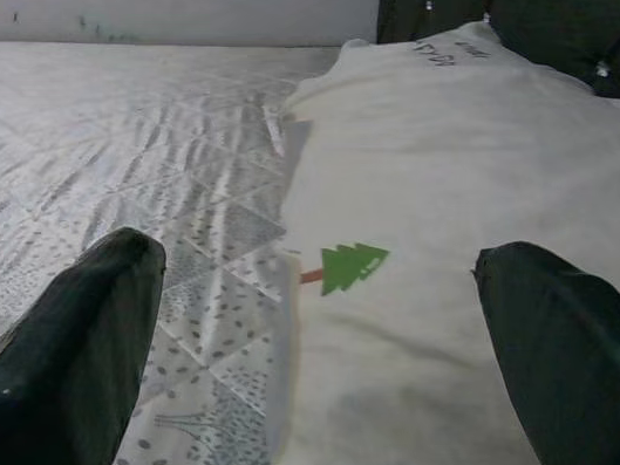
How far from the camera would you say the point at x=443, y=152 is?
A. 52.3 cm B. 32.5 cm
B

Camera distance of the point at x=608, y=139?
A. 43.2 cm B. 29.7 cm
B

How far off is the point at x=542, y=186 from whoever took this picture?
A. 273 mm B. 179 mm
A

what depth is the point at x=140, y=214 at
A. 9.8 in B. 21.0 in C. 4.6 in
B

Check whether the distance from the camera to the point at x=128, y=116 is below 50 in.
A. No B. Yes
B

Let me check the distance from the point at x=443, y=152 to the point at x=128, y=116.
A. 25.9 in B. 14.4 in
A

